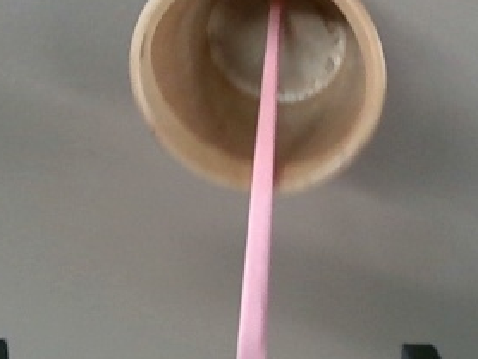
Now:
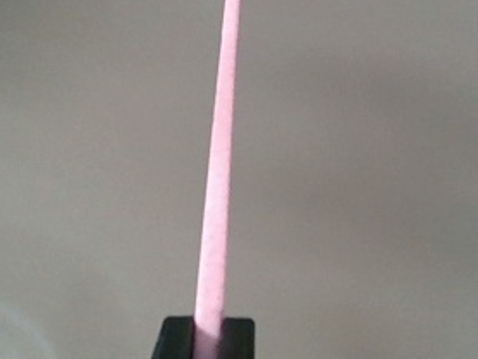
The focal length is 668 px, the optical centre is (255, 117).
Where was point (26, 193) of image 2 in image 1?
out of view
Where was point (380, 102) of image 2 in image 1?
out of view
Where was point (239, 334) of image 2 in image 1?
on the gripper
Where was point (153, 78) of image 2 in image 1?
out of view
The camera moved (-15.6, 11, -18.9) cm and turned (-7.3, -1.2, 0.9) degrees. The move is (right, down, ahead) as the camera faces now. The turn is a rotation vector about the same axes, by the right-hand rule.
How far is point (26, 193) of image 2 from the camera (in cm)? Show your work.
In image 1: out of view, so can't triangulate
Depth ≈ 66.0 cm
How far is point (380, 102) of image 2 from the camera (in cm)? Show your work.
In image 1: out of view, so can't triangulate
Depth ≈ 58.7 cm
